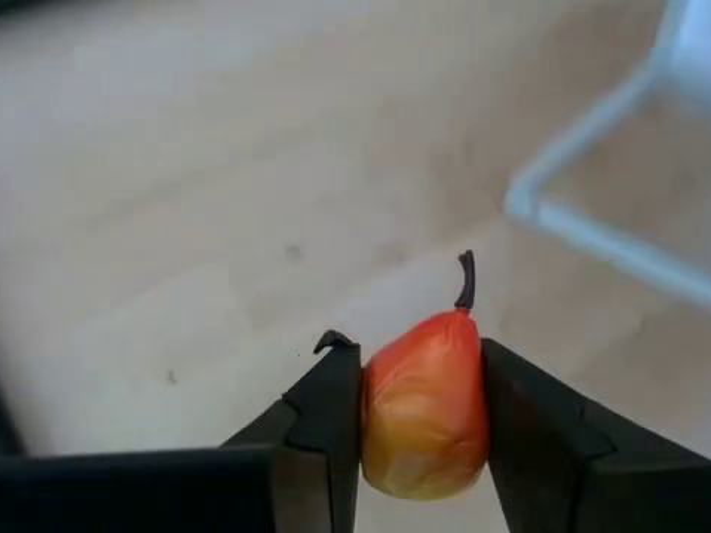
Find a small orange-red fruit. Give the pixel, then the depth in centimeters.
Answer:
[425,401], 8.8 centimeters

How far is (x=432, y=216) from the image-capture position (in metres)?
0.264

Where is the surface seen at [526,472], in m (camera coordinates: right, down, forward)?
(0.027, 0.033, 0.075)

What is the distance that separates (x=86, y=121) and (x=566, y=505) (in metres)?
0.275

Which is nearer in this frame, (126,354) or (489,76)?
(126,354)

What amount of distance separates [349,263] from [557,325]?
119 mm

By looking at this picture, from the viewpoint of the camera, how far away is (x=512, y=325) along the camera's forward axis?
0.837 feet

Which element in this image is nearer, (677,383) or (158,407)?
(158,407)

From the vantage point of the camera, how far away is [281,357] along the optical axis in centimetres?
23.8

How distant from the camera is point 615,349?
25.9 centimetres

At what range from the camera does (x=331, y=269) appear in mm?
251

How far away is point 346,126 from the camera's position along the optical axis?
0.885 ft

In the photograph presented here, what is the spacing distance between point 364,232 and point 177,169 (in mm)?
102

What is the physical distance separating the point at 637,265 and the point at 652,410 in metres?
0.081

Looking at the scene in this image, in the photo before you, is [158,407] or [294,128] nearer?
[158,407]

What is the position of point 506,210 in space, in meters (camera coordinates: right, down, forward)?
(0.086, -0.032, 0.270)

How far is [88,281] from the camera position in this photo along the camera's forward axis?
236 millimetres

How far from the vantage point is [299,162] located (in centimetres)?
26.2
